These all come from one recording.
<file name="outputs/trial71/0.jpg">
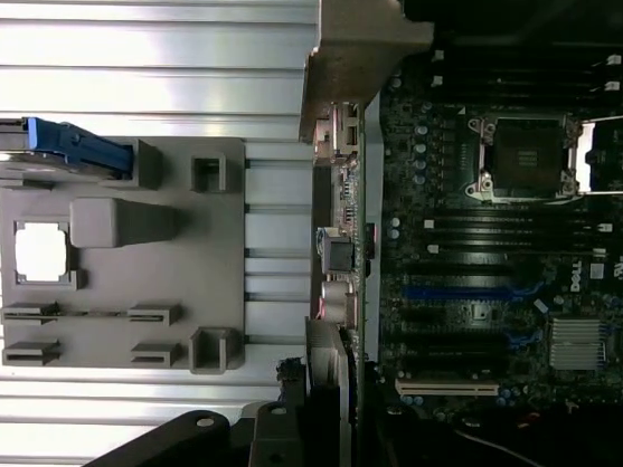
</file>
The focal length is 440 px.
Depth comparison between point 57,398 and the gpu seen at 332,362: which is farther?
Point 57,398.
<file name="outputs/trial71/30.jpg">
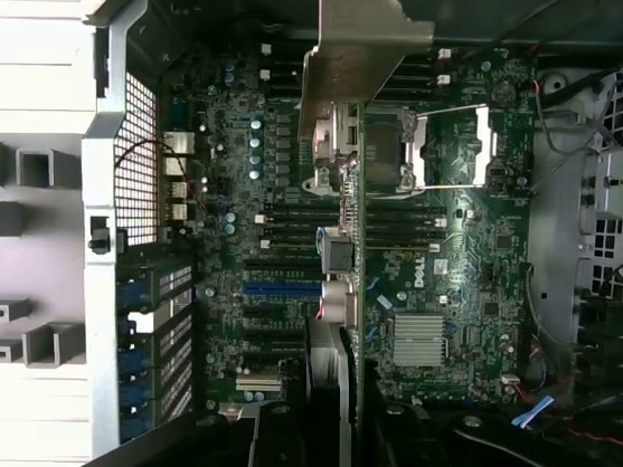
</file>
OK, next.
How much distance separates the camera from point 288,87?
That's 37cm.
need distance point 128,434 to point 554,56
Best guess: 44cm.
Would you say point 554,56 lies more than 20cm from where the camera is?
yes
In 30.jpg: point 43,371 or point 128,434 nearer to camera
The closer one is point 128,434.
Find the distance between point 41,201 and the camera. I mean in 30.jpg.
About 39cm.
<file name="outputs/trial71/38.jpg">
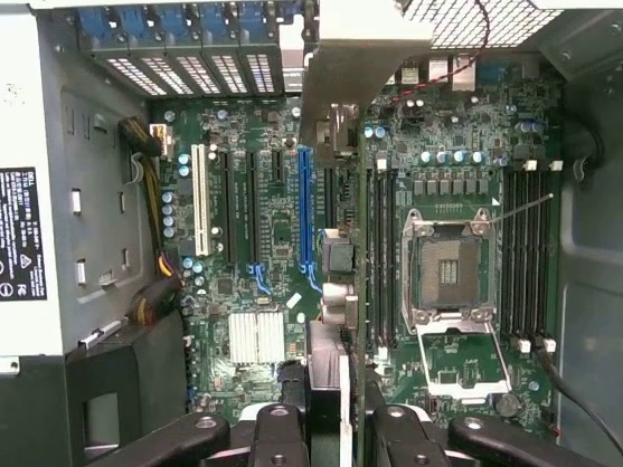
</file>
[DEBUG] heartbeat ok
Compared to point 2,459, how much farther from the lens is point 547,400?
16cm more distance.
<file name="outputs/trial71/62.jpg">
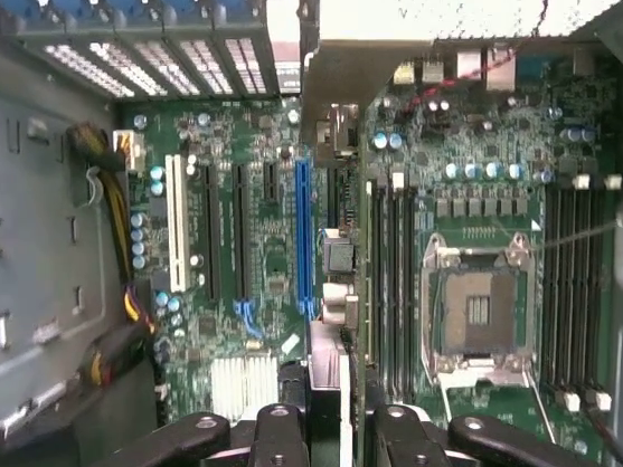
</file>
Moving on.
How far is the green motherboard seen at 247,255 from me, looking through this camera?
29cm.
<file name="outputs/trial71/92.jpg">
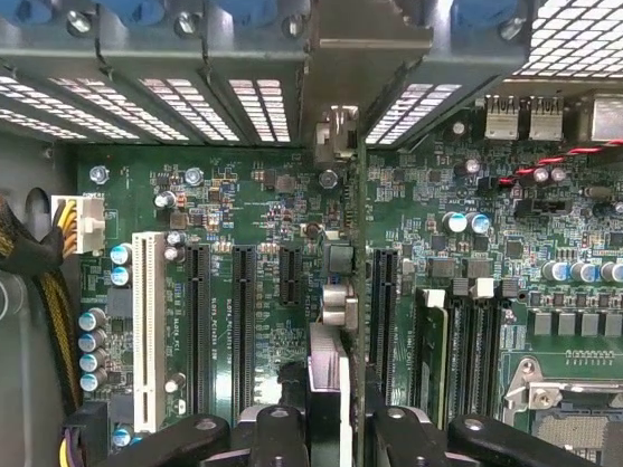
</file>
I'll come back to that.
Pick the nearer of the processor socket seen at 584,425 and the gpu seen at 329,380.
The gpu, it seems.
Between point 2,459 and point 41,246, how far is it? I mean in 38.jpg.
Straight line: 11cm.
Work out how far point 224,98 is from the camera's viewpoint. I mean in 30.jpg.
Point 224,98 sits about 37cm away.
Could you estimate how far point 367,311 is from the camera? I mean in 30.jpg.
Roughly 38cm.
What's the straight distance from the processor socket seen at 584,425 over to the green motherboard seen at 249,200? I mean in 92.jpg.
Close to 18cm.
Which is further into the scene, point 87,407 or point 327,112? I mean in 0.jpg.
Point 87,407 lies farther out.
